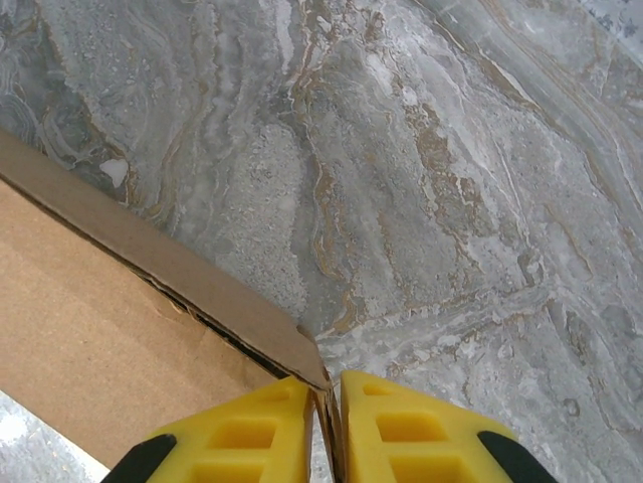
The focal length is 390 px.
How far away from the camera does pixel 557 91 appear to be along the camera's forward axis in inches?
13.26

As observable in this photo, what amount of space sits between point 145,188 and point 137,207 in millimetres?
15

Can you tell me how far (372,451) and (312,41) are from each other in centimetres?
32.7

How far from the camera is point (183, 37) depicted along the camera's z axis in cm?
31.0

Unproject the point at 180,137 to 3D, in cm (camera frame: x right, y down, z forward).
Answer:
(-10.7, -7.9, 29.5)

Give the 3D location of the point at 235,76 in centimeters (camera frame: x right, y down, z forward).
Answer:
(-6.9, -13.0, 30.8)

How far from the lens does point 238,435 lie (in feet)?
0.239

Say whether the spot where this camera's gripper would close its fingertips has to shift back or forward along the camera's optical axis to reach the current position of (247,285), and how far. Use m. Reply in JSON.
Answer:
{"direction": "forward", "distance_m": 0.185}

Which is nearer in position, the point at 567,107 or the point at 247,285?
the point at 247,285

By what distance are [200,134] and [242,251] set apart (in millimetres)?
96

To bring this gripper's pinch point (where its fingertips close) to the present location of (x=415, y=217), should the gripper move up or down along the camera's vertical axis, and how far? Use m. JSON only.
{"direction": "up", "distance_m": 0.054}

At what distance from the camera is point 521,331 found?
0.293 meters

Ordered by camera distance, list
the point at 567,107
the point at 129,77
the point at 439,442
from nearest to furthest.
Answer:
the point at 439,442 < the point at 129,77 < the point at 567,107

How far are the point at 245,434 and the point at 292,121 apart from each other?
26.7 centimetres

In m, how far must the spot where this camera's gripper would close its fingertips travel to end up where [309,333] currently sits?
0.185

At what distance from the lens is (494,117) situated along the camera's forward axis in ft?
1.067

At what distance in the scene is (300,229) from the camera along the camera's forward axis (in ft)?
0.953

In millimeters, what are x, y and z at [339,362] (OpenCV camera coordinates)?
(11, 84, 275)

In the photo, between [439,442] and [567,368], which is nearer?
[439,442]

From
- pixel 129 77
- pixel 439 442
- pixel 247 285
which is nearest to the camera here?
pixel 439 442

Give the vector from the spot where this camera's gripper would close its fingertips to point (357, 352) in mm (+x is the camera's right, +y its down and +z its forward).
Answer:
(23, 43, 184)

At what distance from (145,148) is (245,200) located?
0.085 metres

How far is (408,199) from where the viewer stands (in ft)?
0.996

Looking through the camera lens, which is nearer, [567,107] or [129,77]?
[129,77]

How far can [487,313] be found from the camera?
0.960 feet

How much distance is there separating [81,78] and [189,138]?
94 mm

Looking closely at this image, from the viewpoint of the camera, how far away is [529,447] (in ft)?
0.908
